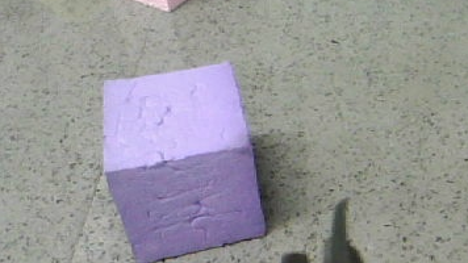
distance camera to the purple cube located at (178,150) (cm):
25.9
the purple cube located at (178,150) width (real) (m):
0.057
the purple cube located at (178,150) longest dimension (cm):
8.0
